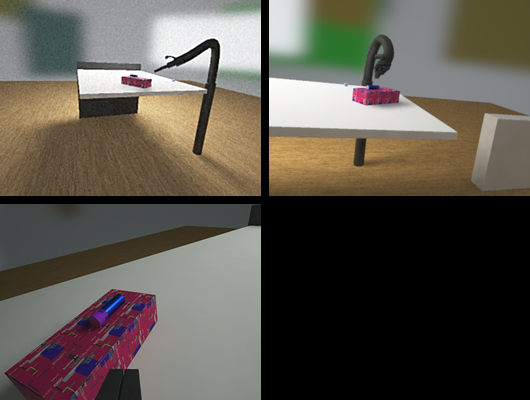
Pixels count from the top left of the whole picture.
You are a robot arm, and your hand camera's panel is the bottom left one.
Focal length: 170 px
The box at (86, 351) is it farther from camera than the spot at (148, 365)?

nope

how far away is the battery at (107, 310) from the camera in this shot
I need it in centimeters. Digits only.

25.9

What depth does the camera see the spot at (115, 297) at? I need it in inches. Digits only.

11.2

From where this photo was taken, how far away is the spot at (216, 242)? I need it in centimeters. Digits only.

78.5

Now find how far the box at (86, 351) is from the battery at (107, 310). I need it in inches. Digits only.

2.7

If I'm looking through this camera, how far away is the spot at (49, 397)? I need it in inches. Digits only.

6.7

